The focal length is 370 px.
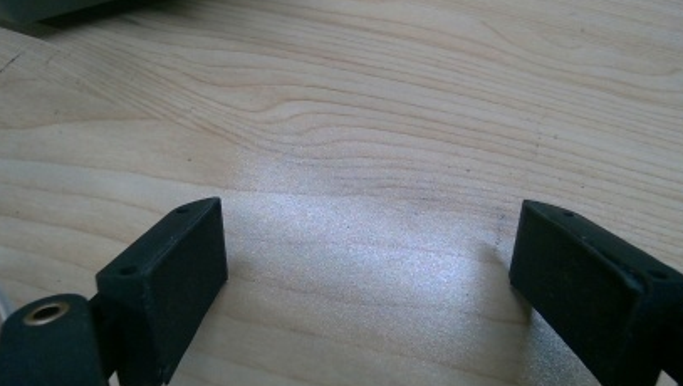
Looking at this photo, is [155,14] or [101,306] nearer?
[101,306]

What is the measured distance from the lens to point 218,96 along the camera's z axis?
0.519ft

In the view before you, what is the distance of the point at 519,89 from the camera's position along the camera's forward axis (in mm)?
162

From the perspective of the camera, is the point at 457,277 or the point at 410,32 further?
the point at 410,32

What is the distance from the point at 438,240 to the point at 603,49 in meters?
0.135

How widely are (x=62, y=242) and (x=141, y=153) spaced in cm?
4.2

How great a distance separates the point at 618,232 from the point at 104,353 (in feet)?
0.501

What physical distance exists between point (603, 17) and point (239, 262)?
8.39 inches

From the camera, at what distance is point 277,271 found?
12.0 centimetres

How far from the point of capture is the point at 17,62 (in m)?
0.168

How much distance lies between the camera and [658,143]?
0.483ft

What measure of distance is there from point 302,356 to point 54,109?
0.147 metres

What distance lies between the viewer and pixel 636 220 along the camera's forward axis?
0.427ft

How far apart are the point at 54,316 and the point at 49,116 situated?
133 millimetres

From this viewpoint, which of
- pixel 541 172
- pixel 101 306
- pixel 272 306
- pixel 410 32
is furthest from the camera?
pixel 410 32

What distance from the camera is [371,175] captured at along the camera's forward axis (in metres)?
0.139

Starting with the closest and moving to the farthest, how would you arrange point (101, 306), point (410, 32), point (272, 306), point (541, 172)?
1. point (101, 306)
2. point (272, 306)
3. point (541, 172)
4. point (410, 32)

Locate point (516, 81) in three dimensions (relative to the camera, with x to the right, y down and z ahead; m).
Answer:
(0.078, -0.050, 0.164)

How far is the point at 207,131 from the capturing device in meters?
0.148

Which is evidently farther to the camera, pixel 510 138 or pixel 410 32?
pixel 410 32

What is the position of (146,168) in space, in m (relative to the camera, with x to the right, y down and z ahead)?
(-0.075, -0.009, 0.139)

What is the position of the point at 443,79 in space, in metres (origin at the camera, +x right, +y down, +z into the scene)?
(0.046, -0.051, 0.164)

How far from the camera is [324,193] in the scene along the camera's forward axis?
135 millimetres
